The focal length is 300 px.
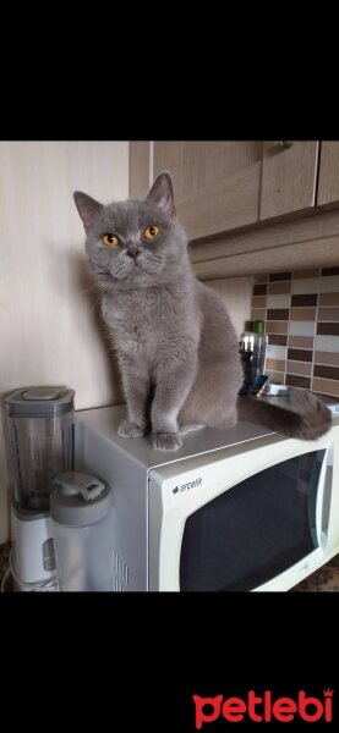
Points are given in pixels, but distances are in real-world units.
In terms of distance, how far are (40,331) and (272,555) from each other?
26.5 inches

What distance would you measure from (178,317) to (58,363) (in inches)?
14.3

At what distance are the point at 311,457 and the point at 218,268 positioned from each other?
17.9 inches

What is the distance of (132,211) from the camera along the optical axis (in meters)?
0.49

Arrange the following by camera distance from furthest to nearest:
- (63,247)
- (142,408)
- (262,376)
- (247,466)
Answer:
1. (262,376)
2. (63,247)
3. (142,408)
4. (247,466)

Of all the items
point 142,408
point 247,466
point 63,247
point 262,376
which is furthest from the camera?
point 262,376

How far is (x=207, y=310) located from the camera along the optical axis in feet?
2.07

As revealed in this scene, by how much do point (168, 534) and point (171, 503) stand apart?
4cm

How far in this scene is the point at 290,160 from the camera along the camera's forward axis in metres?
0.46

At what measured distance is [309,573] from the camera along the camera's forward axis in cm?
60

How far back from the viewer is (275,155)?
479 mm

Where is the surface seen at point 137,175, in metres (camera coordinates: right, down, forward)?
(-0.08, -0.49, 0.76)

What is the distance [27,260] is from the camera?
0.66m

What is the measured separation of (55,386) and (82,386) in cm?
8

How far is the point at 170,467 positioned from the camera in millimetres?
412

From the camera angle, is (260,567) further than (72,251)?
No

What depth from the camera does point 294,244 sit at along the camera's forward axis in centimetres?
52

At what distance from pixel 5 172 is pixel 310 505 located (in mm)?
928

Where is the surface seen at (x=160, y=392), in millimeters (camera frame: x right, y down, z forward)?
(-15, 46, 522)

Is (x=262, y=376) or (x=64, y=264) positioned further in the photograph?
(x=262, y=376)

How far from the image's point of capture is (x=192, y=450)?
18.9 inches

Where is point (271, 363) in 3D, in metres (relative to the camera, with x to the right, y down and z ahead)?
(0.35, -0.01, 1.03)

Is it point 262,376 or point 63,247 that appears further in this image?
point 262,376
